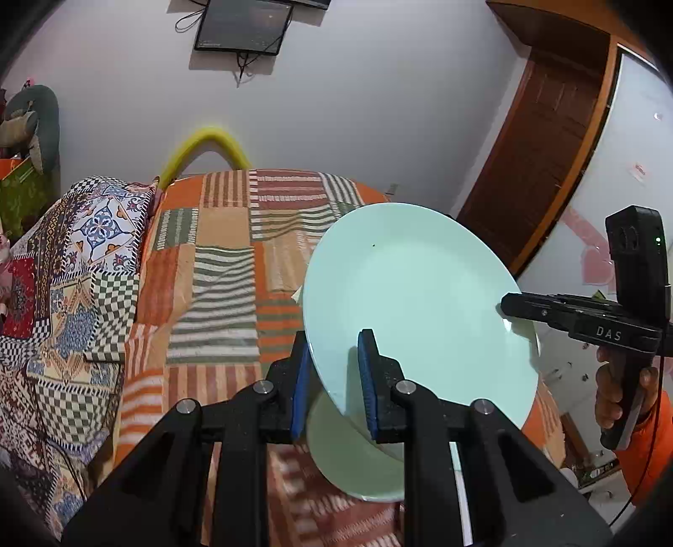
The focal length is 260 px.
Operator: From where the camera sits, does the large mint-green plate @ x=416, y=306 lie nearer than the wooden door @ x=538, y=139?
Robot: yep
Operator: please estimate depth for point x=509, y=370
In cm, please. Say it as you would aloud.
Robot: fifteen centimetres
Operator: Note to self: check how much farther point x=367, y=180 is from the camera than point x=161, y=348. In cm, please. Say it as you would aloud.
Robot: one hundred forty-three centimetres
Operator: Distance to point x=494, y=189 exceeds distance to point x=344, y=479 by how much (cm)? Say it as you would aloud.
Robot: one hundred sixty-six centimetres
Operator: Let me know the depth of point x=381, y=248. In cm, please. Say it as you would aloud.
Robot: eighteen centimetres
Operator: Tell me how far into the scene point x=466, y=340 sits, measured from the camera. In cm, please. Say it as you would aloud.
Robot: sixteen centimetres
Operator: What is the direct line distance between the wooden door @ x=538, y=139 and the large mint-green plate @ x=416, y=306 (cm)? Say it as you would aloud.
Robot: two hundred twenty-one centimetres
